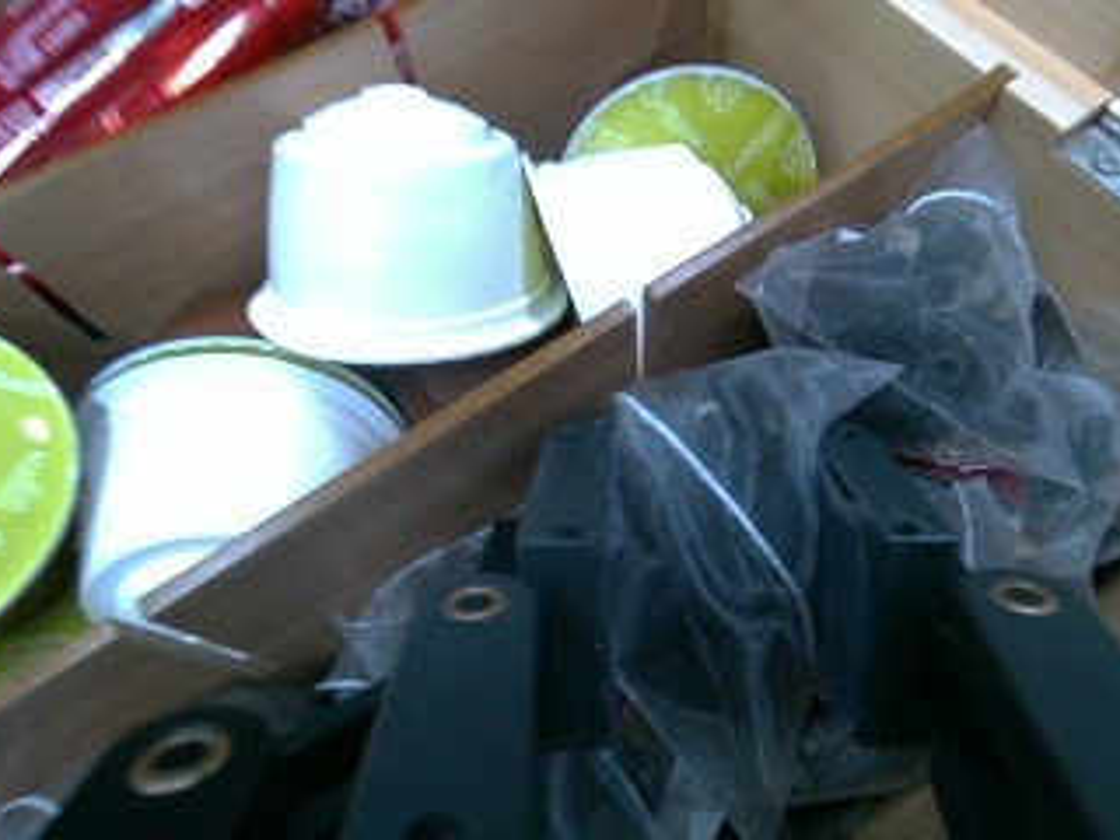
From the lens, the cup seen at (407, 285) is about 4.4 inches away.
A gripper closing on the cup seen at (407, 285) needs an opening of about 1.6 inches.
